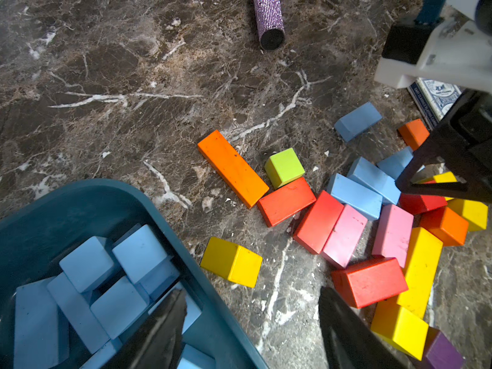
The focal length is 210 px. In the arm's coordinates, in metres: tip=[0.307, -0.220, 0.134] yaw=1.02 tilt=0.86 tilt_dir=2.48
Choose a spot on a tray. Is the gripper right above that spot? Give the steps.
Tray: pixel (118, 184)
Where the gripper would land: (235, 282)
Error right in the image ≈ -0.091 m
Error up in the image ≈ 0.065 m
Image right, in the arm's axes = (cos(yaw), sin(yaw)) = (cos(1.02), sin(1.02)) = (0.523, 0.852)
Image up, in the arm's axes = (-sin(yaw), cos(yaw)) = (-0.852, 0.523)
Move = error right × image right + error up × image up = -0.091 × (0.523, 0.852) + 0.065 × (-0.852, 0.523) = (-0.103, -0.044) m
Target = tip + move = (0.307, -0.220) + (-0.103, -0.044) = (0.204, -0.264) m
Length of the move = √((-0.103)² + (-0.044)²) = 0.112 m
Lined up (within 0.02 m)? 0.112 ≥ 0.02, so no
